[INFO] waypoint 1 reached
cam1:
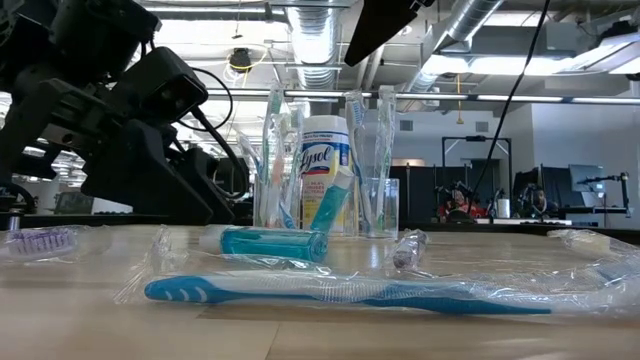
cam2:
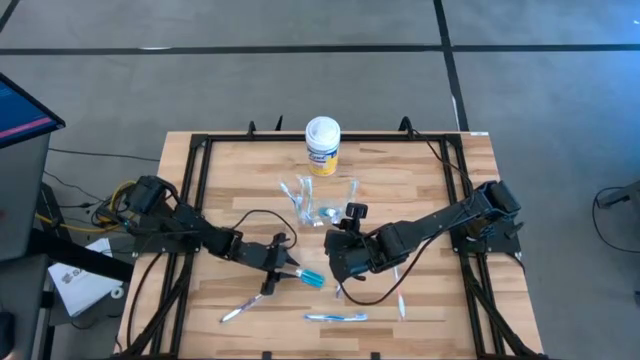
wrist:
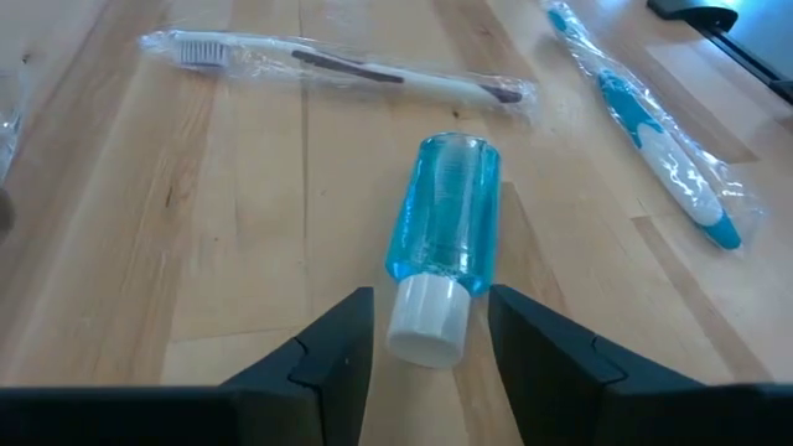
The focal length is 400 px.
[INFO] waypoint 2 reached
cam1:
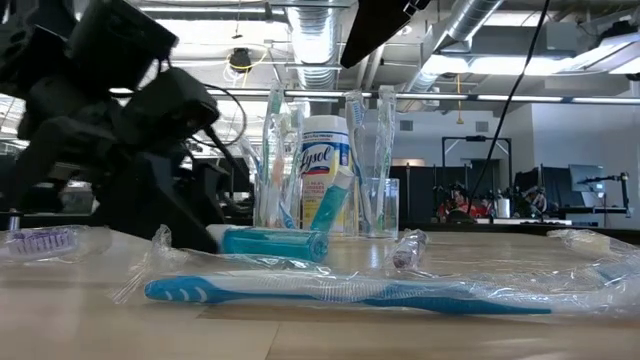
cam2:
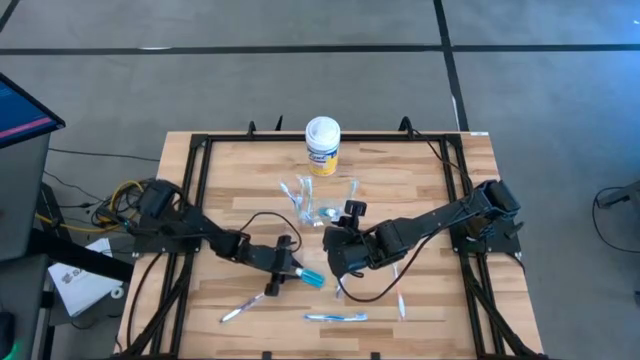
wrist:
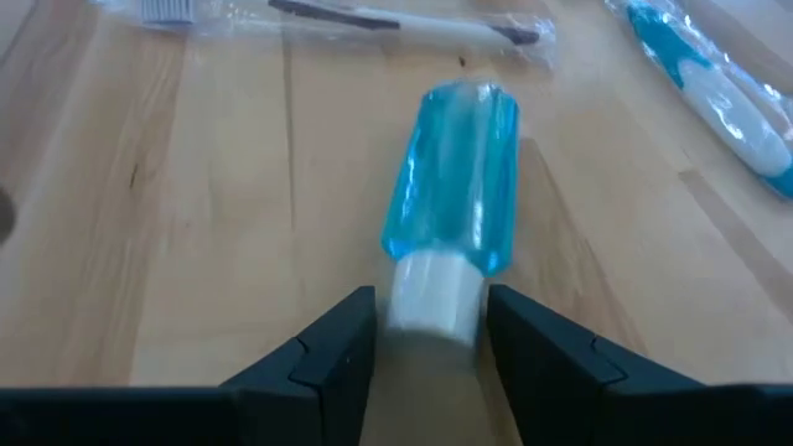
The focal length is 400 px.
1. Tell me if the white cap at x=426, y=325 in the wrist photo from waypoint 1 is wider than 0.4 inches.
yes
